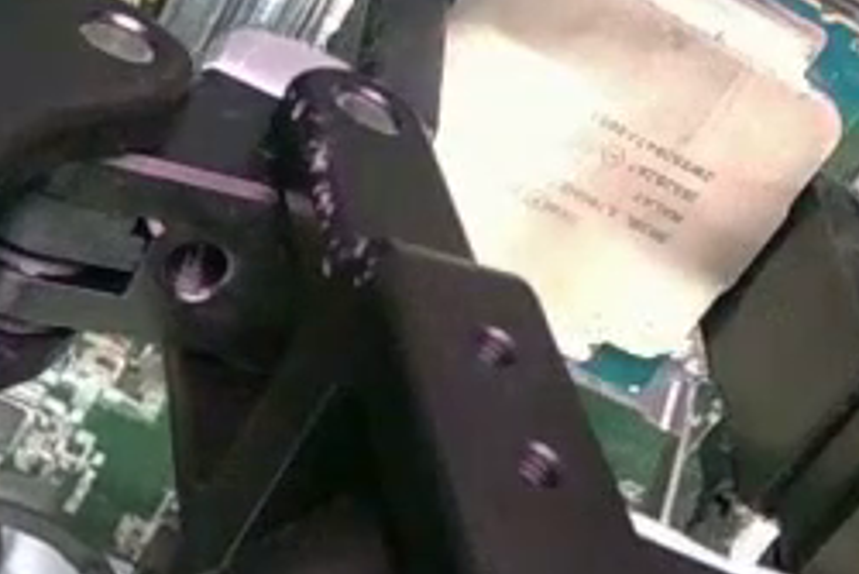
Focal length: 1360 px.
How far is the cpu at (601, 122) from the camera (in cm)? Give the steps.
True size: about 4.1 cm
Edge pixels: (447, 31), (775, 225)
Size in pixels = sqrt((775 - 447)^2 + (225 - 31)^2) = 381 px
Depth = focal length * true size / size in pixels = 1360 * 4.1 / 381 = 14.6 cm
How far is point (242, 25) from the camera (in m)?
0.213
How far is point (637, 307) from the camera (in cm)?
15.3
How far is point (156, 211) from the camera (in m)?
0.103
